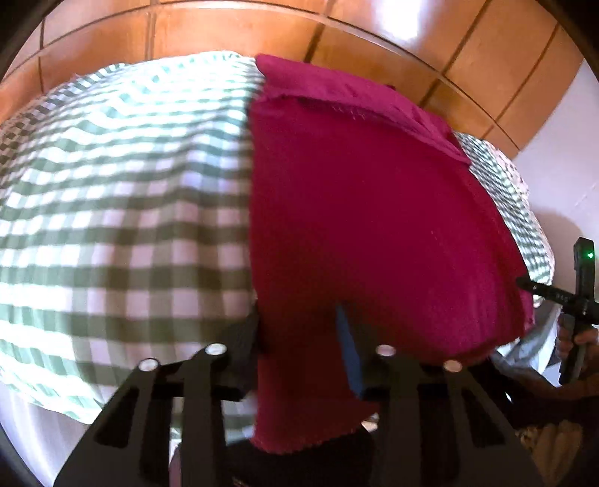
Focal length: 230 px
Between the surface at (388, 150) and the surface at (403, 238), which is at greater depth? The surface at (388, 150) is more distant.
distance camera the surface at (464, 100) About 49.1 centimeters.
depth of the surface at (136, 196) 13.1 centimeters.
The surface at (359, 190): more than 9.4 centimeters from the lens or not? yes
What's the range from the camera to the surface at (331, 96)? Close to 24.4 centimeters.
Quick check: how far is the surface at (136, 196) from the surface at (359, 190)? I'd say 17.5 centimeters.
So how far away from us is the surface at (111, 287) in this picture? 9.8 centimeters from the camera.
